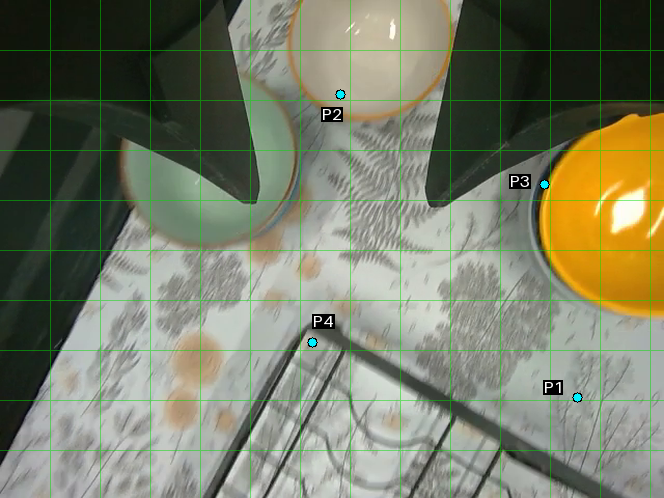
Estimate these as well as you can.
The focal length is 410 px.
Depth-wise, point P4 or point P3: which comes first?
point P3
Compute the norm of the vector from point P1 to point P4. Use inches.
7.9 inches
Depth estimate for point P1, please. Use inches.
11.7 inches
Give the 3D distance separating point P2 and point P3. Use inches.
6.7 inches
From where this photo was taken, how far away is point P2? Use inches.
12.9 inches
